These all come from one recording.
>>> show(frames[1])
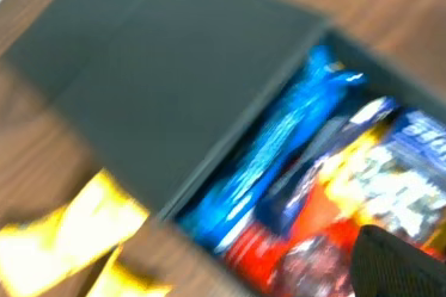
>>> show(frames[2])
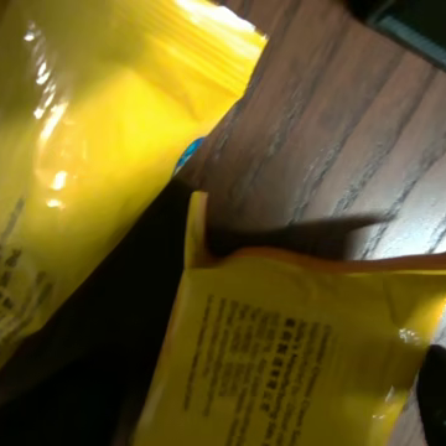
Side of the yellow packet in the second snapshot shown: right.
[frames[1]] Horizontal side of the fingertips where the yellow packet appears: left
